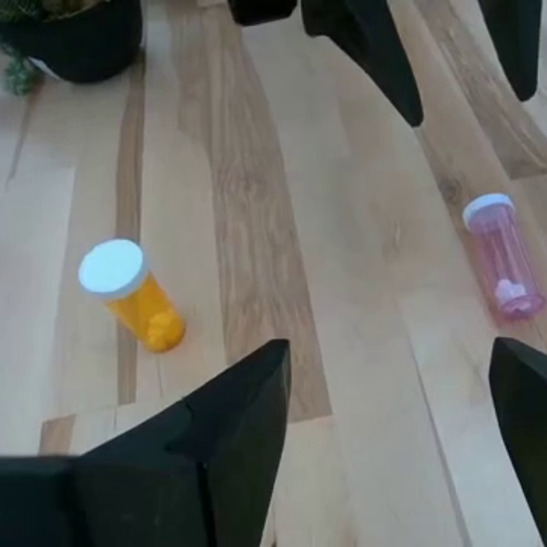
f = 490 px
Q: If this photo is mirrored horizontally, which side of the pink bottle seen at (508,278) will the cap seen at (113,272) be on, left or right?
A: right
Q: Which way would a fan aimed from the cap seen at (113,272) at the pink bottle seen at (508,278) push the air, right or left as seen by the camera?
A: right
